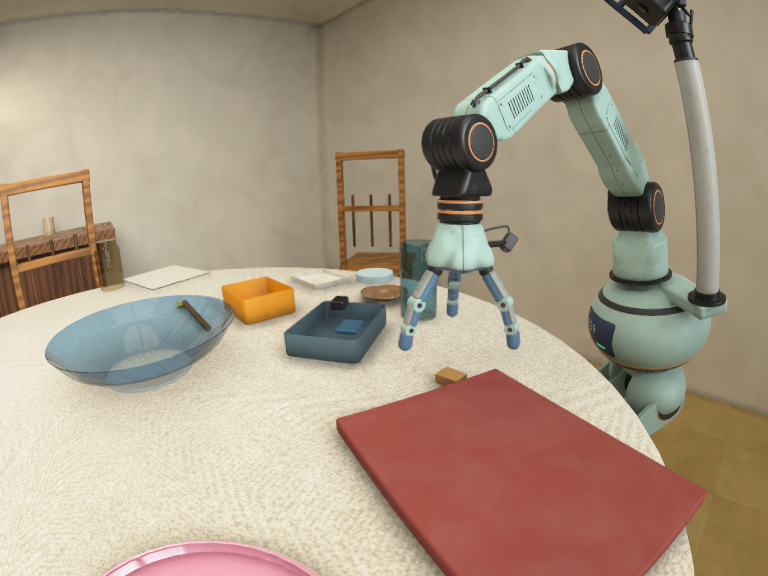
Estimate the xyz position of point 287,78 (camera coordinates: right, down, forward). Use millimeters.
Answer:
(-966, -2096, 3493)

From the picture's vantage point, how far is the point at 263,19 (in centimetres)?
314.7

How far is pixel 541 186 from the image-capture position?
2.242 m

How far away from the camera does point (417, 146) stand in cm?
294.7

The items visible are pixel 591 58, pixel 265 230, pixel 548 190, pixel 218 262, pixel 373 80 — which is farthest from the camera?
pixel 265 230

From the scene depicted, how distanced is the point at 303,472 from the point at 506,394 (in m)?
0.280

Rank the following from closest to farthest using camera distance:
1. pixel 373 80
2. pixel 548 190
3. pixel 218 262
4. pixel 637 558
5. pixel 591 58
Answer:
pixel 637 558 < pixel 591 58 < pixel 548 190 < pixel 373 80 < pixel 218 262

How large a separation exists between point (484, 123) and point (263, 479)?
19.11 inches

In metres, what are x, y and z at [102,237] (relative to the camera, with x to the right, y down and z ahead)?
(-1.669, -0.299, 1.918)

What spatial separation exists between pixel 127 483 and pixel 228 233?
11.236ft

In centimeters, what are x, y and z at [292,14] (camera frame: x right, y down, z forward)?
(-89.9, -268.8, 316.8)

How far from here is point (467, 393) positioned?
1.673 feet

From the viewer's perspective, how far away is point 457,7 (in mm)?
2318

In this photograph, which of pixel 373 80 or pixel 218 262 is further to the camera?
pixel 218 262

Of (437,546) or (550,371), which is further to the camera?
(550,371)

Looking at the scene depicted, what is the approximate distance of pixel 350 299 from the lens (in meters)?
0.990

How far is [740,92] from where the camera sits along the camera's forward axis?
1193 mm

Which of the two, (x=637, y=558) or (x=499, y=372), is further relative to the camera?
(x=499, y=372)

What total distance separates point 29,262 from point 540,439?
1898 mm

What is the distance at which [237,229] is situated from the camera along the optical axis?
3535mm

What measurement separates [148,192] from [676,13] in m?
3.550

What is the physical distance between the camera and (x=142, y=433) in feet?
1.447

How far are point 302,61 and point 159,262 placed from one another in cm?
243.5
